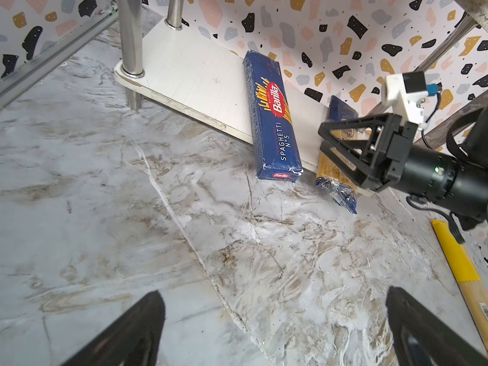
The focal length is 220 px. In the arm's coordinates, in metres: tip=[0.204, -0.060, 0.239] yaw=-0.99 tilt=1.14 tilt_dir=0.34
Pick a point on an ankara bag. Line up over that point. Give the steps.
Ankara bag: pixel (340, 191)
Where the gripper would land: (182, 333)
Gap right in the picture ≈ 0.204 m
Gap up in the picture ≈ 0.188 m
Picture right, in the arm's axes = (cos(yaw), sin(yaw)) = (cos(-0.99), sin(-0.99)) = (0.549, -0.836)
Picture up, in the arm's axes = (-sin(yaw), cos(yaw)) = (0.836, 0.549)
Move = gap right * picture right + gap up * picture up = 0.204 * (0.549, -0.836) + 0.188 * (0.836, 0.549) = (0.269, -0.067) m
Goal = tip + move = (0.204, -0.060) + (0.269, -0.067) = (0.473, -0.127) m
Distance to move = sqrt(0.269^2 + (-0.067)^2) = 0.277 m
Already lined up (within 0.02 m)? 0.277 >= 0.02, so no
